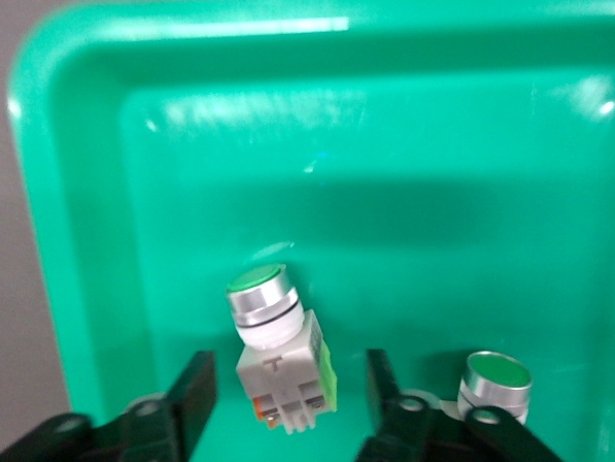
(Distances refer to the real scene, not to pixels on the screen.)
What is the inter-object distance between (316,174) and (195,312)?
0.086 meters

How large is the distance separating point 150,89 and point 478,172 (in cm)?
13.8

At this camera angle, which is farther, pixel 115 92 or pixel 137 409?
pixel 115 92

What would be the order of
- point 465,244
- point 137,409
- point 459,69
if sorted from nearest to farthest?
point 137,409 → point 459,69 → point 465,244

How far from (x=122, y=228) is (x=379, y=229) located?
0.365ft

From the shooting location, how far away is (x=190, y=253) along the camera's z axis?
0.591 ft

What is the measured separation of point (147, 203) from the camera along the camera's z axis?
0.176 m

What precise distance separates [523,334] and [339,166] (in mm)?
115

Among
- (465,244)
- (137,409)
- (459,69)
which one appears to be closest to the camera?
(137,409)

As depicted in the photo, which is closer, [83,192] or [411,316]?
[83,192]

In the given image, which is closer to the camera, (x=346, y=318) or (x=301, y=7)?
(x=301, y=7)

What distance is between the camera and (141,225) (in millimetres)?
178

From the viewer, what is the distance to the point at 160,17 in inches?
5.08

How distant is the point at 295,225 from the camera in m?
0.175

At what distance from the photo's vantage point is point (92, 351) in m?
0.163

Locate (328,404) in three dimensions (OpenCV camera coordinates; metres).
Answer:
(0.008, 0.070, 0.158)

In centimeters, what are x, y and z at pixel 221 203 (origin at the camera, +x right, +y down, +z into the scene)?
(-3.7, -1.2, 17.4)

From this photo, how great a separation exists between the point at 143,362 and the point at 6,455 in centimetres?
9.4

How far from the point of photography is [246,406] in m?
0.198

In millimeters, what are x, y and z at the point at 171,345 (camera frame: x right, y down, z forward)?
(-65, 55, 192)

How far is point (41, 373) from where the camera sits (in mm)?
200

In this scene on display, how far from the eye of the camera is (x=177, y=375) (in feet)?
0.643

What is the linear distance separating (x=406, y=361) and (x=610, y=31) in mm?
149
